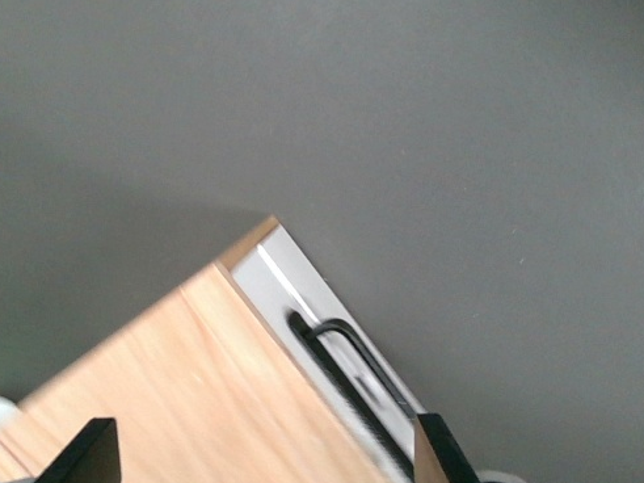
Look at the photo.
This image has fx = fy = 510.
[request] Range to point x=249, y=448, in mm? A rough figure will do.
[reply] approximately 352 millimeters
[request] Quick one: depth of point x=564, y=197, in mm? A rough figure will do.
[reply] approximately 502 millimeters
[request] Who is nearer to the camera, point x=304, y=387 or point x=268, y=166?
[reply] point x=304, y=387
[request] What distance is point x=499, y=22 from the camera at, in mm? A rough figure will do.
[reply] approximately 476 millimeters
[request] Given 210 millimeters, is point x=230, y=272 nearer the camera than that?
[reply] no
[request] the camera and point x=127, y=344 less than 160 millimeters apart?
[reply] no
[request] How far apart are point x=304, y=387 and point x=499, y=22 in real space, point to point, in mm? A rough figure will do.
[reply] approximately 371 millimeters
